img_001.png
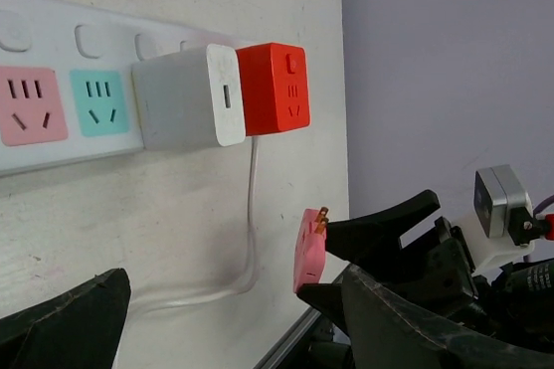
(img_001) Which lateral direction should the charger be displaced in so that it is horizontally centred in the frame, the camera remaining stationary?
Right.
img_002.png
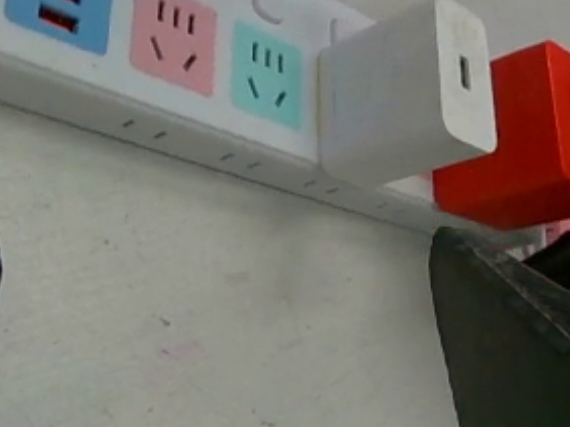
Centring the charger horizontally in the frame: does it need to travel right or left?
Left.
